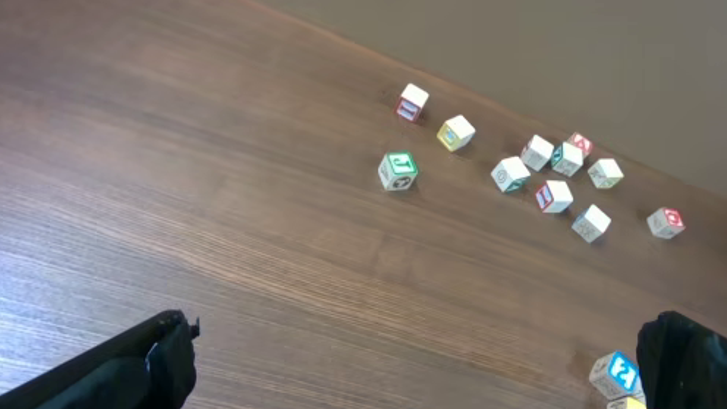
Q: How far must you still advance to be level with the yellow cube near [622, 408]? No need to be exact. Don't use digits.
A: nine inches
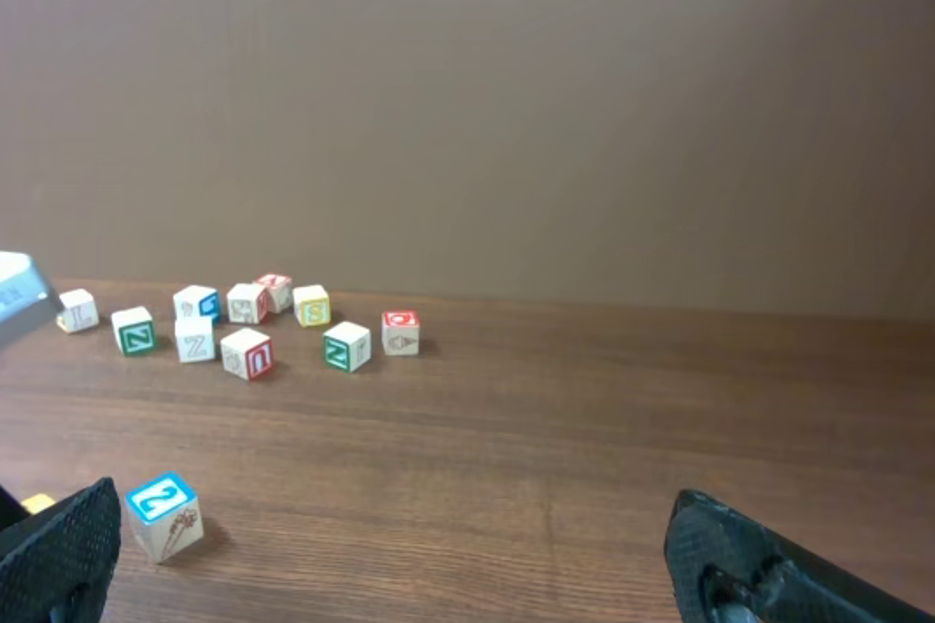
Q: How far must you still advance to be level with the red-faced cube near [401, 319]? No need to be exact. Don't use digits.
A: fifteen inches
